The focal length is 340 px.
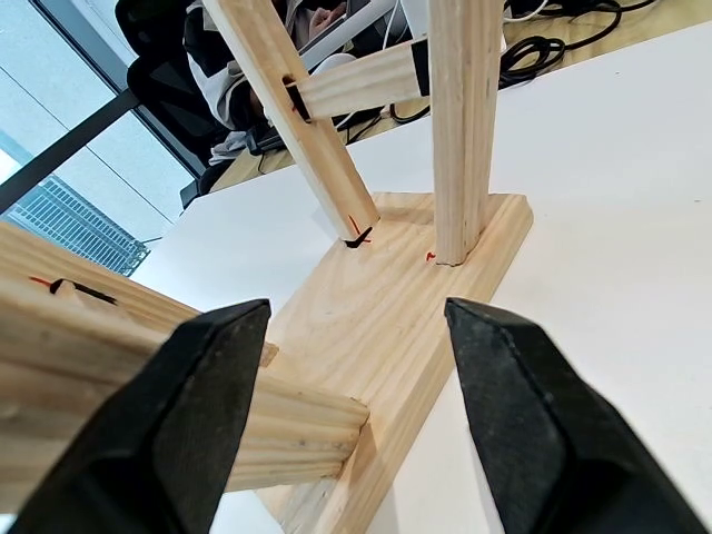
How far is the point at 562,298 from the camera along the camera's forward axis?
191mm

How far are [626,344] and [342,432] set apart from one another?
142 mm

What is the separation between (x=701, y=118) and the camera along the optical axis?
22.1 cm

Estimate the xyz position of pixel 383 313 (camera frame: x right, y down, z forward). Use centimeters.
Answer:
(1.7, 1.6, 21.0)

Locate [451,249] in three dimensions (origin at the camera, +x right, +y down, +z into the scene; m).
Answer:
(0.058, -0.023, 0.206)

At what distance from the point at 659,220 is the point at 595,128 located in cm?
11.1

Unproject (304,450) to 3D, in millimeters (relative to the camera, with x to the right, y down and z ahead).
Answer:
(-21, 67, 139)

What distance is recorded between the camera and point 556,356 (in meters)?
0.07

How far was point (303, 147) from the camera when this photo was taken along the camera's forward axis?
0.24 m

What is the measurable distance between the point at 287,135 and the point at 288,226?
0.598 ft

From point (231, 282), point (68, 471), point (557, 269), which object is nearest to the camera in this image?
point (68, 471)

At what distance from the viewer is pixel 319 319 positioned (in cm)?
23.5

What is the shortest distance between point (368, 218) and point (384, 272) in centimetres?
5.8

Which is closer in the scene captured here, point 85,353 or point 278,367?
point 85,353

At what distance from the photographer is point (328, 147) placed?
0.25 meters

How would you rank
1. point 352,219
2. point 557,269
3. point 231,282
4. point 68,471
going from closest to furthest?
point 68,471
point 557,269
point 352,219
point 231,282

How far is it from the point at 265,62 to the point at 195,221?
436 millimetres

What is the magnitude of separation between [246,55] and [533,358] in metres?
0.23

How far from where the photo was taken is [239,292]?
37.0cm

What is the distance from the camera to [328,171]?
9.84 inches

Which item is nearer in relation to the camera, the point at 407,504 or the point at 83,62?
the point at 407,504

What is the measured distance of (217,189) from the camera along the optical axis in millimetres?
672

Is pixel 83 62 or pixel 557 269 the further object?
pixel 83 62
